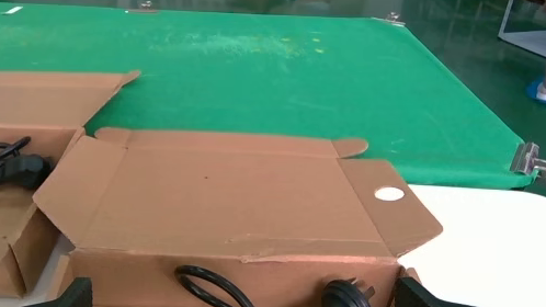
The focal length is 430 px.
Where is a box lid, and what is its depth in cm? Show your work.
Position in the image: (249, 196)
Endpoints: (42, 187), (422, 205)
Apparent size = sqrt((422 - 42)^2 + (205 - 187)^2) = 380 px
Actual size: about 31.2 cm
Depth = focal length * actual size / apparent size = 430 * 31.2 / 380 = 35.3 cm
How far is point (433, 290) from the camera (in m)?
0.339
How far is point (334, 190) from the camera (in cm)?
38.9
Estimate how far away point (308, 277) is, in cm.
30.6
